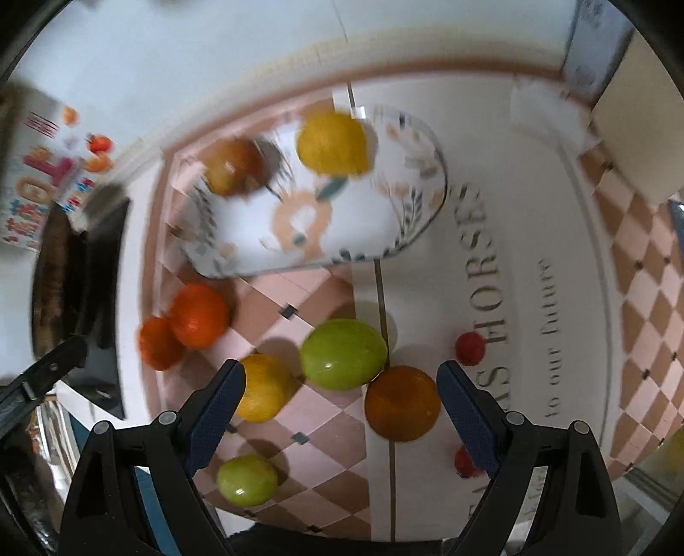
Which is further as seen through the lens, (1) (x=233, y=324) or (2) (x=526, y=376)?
(1) (x=233, y=324)

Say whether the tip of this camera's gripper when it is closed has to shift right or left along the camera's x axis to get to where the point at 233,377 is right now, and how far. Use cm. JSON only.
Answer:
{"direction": "left", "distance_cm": 4.5}

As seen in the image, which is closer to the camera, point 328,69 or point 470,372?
point 470,372

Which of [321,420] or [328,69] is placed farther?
[328,69]

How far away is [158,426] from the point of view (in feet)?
0.20

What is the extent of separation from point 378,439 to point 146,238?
16.19 inches

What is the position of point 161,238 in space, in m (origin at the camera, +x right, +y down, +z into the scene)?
(-0.255, -0.074, 0.309)

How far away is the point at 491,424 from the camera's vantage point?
6.5 centimetres

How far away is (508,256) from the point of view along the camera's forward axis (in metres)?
0.19

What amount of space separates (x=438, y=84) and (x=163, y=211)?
0.41 meters

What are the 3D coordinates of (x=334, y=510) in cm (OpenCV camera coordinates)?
(-0.6, 22.3, 19.9)

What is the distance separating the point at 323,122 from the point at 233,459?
31.3 centimetres

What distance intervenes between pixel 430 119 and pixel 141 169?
51.0 centimetres

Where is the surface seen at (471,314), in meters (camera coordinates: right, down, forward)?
(0.107, 0.020, 0.196)

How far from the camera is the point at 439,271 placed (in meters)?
0.21

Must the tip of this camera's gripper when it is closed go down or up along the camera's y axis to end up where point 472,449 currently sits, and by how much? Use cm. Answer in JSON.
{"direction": "down", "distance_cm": 1.9}

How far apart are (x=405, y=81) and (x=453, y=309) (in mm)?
277

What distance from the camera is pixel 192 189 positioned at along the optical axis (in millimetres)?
265

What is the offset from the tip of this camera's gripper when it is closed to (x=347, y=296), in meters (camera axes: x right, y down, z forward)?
(0.005, -0.031, 0.097)

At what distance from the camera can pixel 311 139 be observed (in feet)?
0.62

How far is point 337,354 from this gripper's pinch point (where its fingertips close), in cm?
4.6

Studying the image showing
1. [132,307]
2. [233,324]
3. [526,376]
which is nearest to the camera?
[526,376]

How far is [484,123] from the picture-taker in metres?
0.21

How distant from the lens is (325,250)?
0.723ft

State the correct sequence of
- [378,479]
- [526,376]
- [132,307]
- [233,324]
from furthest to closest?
[132,307] → [233,324] → [378,479] → [526,376]

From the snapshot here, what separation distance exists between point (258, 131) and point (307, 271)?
210 millimetres

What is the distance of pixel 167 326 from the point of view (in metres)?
0.25
